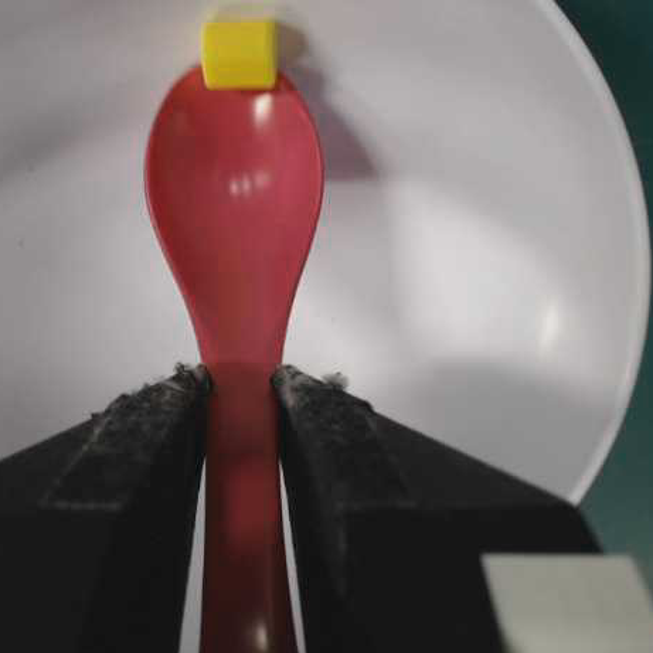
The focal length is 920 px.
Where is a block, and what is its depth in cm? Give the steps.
Position in the image: (237, 48)
Edge pixels: (201, 55), (275, 55)
Size in the image = 275 - 201 = 74 px
Physical size ~ 1.4 cm
Distance from the camera = focal length * physical size / size in the image = 920 * 1.4 / 74 = 17.4 cm
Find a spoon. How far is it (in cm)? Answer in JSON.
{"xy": [250, 247], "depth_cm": 17.5}
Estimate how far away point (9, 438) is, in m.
0.224
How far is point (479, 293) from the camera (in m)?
0.217
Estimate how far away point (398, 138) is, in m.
0.212
